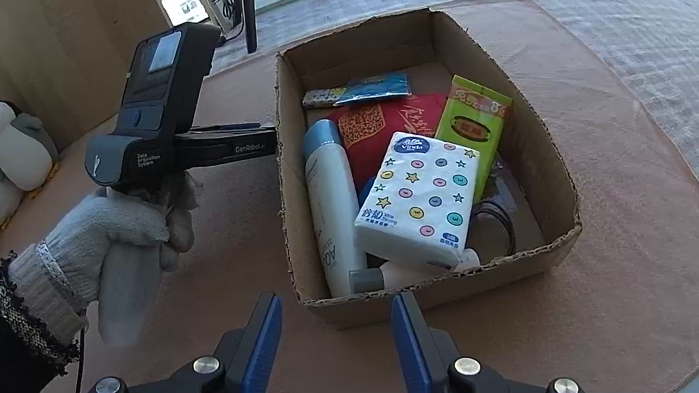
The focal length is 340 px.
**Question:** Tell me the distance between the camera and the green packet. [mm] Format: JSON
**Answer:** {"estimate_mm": 211}

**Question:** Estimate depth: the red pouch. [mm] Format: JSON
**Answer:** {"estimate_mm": 243}

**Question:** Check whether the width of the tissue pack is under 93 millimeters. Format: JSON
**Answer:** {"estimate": true}

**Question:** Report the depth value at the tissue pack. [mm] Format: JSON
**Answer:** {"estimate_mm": 166}

